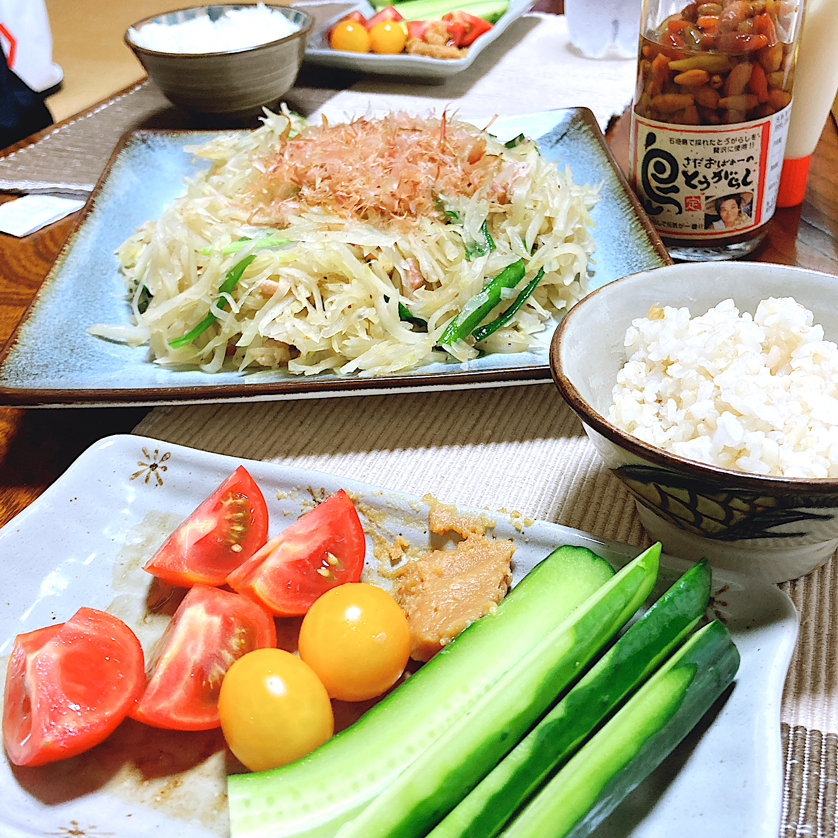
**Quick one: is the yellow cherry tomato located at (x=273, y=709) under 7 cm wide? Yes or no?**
yes

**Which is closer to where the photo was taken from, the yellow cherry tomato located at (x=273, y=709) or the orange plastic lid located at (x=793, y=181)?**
That's the yellow cherry tomato.

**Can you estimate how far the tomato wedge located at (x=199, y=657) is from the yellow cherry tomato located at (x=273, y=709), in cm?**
roughly 2.9 cm

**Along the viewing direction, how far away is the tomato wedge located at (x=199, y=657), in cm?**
Maybe 30.1 cm.

